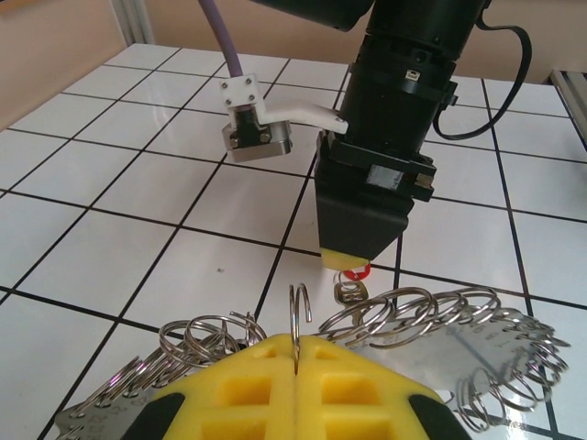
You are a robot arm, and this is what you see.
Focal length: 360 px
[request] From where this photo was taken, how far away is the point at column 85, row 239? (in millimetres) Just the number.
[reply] 331
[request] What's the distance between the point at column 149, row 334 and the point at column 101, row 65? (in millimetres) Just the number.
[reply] 520
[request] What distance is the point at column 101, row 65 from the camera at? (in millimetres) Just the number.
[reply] 596
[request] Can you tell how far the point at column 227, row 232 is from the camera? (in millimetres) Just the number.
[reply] 335
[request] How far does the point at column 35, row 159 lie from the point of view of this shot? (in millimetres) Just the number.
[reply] 415
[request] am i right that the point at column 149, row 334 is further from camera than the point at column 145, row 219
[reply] no
